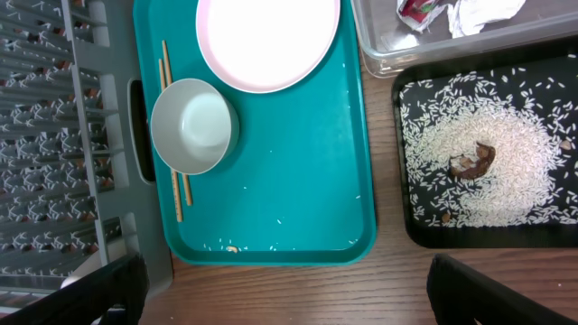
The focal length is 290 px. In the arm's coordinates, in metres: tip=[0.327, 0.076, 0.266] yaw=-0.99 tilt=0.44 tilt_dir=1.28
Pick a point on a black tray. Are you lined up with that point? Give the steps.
Black tray: at (546, 235)
Going straight down, the gripper lands at: (352, 170)
Error right in the picture ~ 0.195 m
Error up in the picture ~ -0.057 m
Picture right, in the arm's axes = (cos(yaw), sin(yaw)) = (cos(-0.99), sin(-0.99)) = (0.549, -0.836)
Picture up, in the arm's axes = (-sin(yaw), cos(yaw)) = (0.836, 0.549)
Move = error right * picture right + error up * picture up = 0.195 * (0.549, -0.836) + (-0.057) * (0.836, 0.549) = (0.059, -0.194) m
Target = tip + move = (0.327, 0.076) + (0.059, -0.194) = (0.386, -0.118) m
Length of the move = sqrt(0.059**2 + (-0.194)**2) = 0.203 m
Lined up (within 0.02 m)? 0.203 >= 0.02, so no
